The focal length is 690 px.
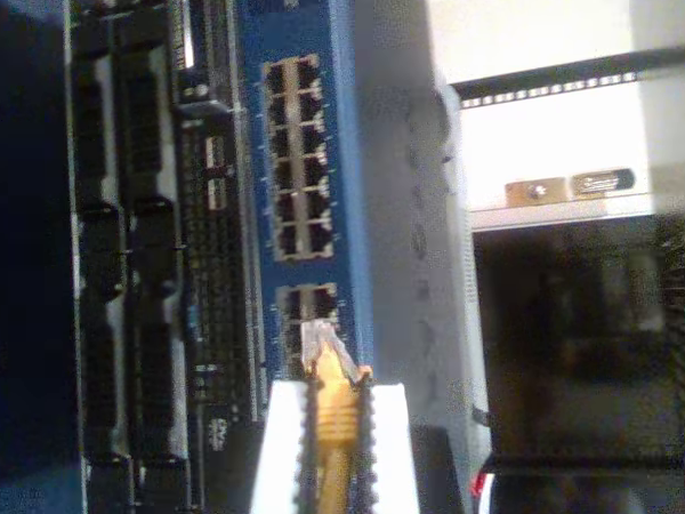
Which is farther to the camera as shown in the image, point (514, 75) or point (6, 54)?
point (514, 75)

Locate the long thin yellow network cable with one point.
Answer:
(335,417)

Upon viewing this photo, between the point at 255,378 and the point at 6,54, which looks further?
the point at 6,54

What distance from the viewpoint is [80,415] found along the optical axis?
30.8cm

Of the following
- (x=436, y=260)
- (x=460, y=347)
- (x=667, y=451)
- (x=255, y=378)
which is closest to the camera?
(x=255, y=378)

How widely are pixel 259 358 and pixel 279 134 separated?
9.4cm

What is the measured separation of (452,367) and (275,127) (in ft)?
0.779

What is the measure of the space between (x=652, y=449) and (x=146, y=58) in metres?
0.799

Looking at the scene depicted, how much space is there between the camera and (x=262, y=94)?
0.292 meters

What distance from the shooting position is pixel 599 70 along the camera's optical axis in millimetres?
824

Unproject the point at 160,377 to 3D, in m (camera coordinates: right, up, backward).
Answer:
(-0.077, -0.051, -0.295)

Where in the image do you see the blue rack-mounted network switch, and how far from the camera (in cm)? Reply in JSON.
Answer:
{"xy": [314, 147], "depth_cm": 28.8}

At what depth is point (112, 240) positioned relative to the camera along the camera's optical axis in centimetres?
30.5

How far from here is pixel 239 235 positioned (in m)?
0.291

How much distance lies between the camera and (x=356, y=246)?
0.939 feet

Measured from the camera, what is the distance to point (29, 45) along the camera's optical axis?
18.12 inches

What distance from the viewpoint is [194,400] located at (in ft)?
0.954

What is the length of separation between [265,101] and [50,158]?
0.776 feet

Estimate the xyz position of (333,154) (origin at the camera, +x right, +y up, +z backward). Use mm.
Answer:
(-4, 42, -286)

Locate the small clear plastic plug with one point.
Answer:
(321, 343)
